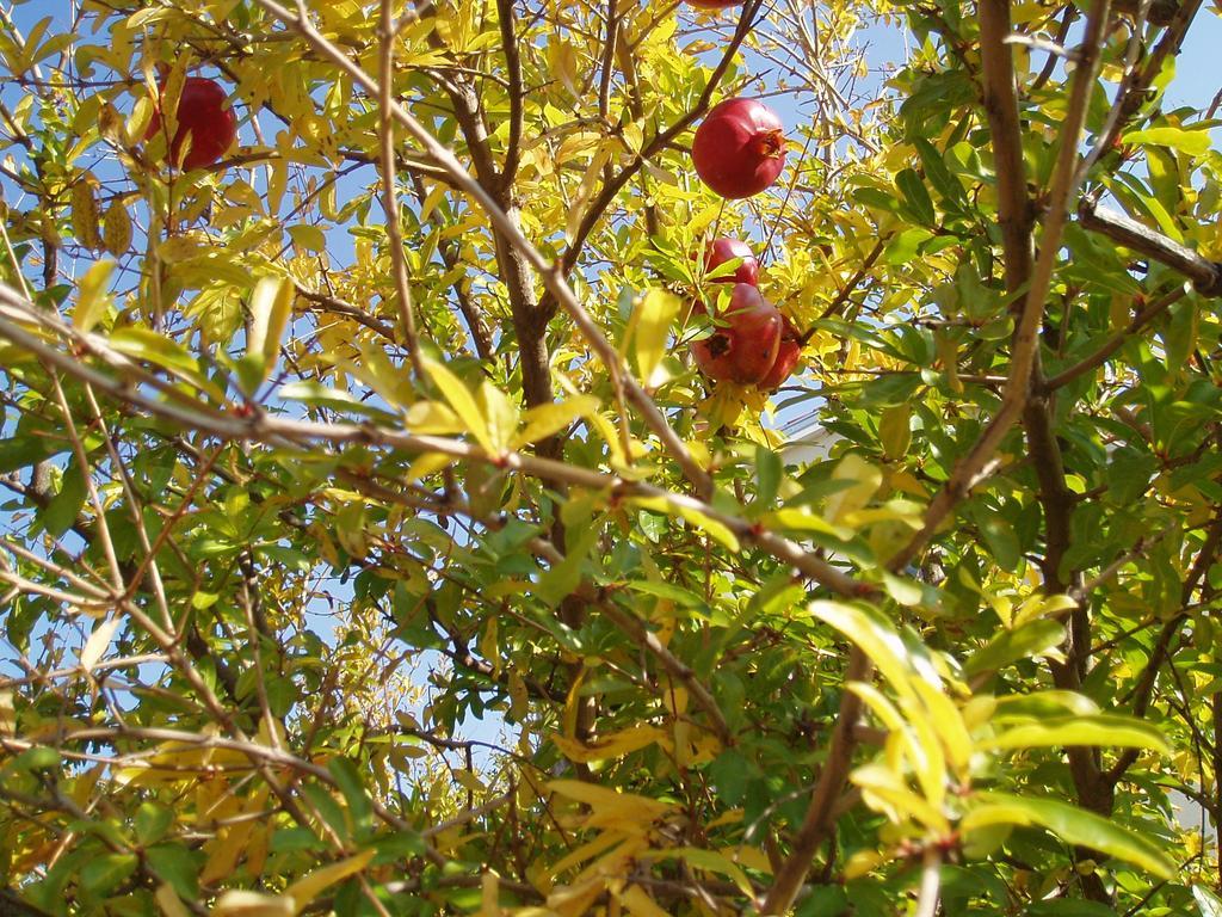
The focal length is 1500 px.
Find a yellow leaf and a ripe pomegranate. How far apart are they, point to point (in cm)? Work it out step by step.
Yellow leaf: at (610, 744), depth ≈ 73.0 cm
Ripe pomegranate: at (740, 148), depth ≈ 107.4 cm
Gap in the image plane ≈ 37.2 cm
Depth gap = 107.4 − 73.0 = 34.4 cm
Total distance = √(gap in the image plane² + depth gap²) = √(37.2² + 34.4²) = 50.7 cm
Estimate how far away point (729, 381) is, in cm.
108.3
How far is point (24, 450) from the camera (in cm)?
75.2
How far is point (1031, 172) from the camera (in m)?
0.836
